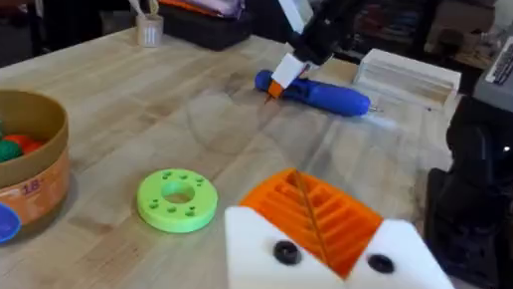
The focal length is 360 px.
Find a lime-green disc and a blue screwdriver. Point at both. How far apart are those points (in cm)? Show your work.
Lime-green disc: at (176, 197), depth ≈ 41.0 cm
Blue screwdriver: at (340, 100), depth ≈ 63.8 cm
Difference across the image ≈ 31.0 cm
Depth difference = 63.8 - 41.0 = 22.8 cm
Total distance = sqrt(difference across the image^2 + depth difference^2) = sqrt(31.0^2 + 22.8^2) = 38.5 cm
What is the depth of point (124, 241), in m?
0.361
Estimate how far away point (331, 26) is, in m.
0.548
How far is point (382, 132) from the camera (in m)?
0.619
